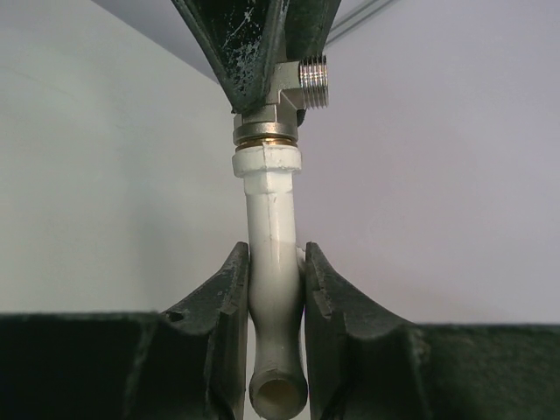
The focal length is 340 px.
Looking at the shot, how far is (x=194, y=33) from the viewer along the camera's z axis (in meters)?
0.126

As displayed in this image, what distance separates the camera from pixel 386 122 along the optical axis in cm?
76.8

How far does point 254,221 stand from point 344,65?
32.02 inches

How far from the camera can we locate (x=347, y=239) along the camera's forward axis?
0.781 meters

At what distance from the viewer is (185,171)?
0.601 metres

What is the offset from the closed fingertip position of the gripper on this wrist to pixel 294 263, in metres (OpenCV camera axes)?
(0.006, 0.003, -0.025)

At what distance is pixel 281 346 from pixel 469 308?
0.650m

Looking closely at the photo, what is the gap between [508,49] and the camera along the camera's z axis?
0.659m

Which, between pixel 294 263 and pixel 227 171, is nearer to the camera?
pixel 294 263

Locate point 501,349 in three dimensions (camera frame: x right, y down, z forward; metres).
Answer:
(0.021, 0.013, 0.033)

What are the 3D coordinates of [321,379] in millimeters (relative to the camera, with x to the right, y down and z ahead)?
(10, 44, 87)

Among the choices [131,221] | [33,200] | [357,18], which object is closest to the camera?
[33,200]

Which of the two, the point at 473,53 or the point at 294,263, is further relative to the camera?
the point at 473,53

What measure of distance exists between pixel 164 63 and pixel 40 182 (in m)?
0.399

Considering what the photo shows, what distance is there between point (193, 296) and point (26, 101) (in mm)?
447

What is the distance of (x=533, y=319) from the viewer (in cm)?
59.2

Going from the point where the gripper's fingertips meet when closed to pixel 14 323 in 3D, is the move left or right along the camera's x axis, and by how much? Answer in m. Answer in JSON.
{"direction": "left", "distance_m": 0.025}

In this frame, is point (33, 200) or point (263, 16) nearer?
point (263, 16)

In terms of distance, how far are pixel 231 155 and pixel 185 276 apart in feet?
1.098

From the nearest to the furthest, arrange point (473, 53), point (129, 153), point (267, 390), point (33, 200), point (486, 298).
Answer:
point (267, 390) < point (33, 200) < point (129, 153) < point (486, 298) < point (473, 53)

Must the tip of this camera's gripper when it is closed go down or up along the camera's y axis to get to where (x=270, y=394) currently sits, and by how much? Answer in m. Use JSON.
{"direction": "down", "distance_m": 0.046}

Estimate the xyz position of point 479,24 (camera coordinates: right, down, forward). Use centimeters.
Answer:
(40.3, -38.0, 69.1)

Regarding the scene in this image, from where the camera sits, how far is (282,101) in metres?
0.128

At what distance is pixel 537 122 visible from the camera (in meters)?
0.621

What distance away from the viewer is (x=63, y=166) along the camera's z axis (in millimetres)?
409

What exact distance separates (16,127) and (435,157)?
69.6cm

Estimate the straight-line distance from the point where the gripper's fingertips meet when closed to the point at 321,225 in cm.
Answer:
67.5
